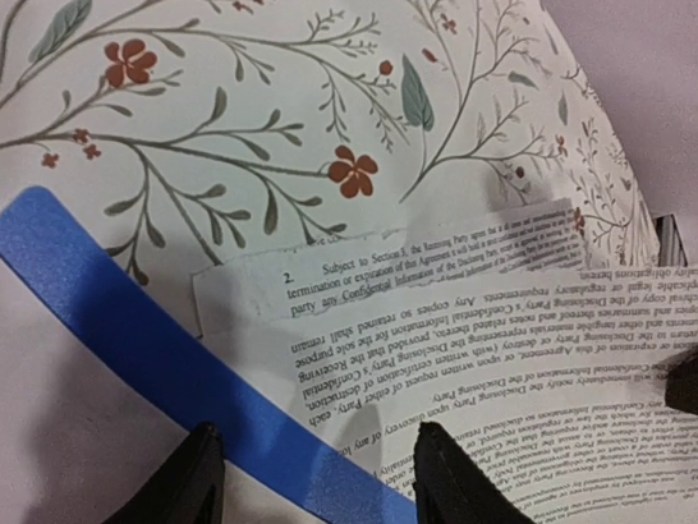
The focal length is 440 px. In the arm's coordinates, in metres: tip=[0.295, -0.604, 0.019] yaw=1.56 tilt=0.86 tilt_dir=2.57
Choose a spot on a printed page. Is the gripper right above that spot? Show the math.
Printed page: pixel (308, 279)
Where the gripper would land: (286, 433)
Gap right in the image: about 0.007 m
Gap up in the image: about 0.042 m
Image right, in the arm's axes = (cos(yaw), sin(yaw)) = (cos(1.56), sin(1.56)) = (0.011, 1.000)
Image up, in the arm's axes = (-sin(yaw), cos(yaw)) = (-1.000, 0.011)
Move = gap right * image right + gap up * image up = 0.007 * (0.011, 1.000) + 0.042 * (-1.000, 0.011) = (-0.042, 0.007) m
Target = tip + move = (0.295, -0.604) + (-0.042, 0.007) = (0.253, -0.597) m
Distance to move = sqrt((-0.042)^2 + 0.007^2) = 0.043 m
Lined up (within 0.02 m)? 0.043 >= 0.02, so no
